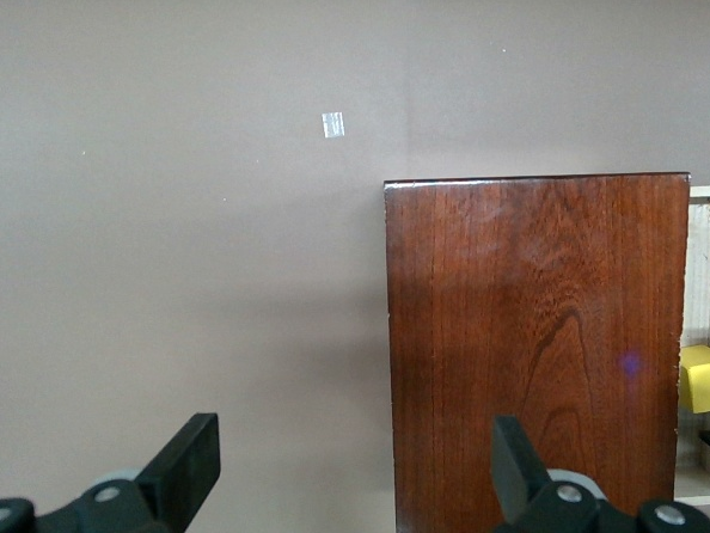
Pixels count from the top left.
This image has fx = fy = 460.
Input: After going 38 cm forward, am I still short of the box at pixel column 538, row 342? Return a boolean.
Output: False
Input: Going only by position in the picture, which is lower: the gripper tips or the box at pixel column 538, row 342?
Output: The gripper tips.
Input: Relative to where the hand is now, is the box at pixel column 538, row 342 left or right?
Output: Right.
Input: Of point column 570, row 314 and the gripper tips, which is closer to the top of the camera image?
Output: Point column 570, row 314.
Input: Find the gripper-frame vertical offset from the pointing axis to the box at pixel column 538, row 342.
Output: 3.7 cm down.
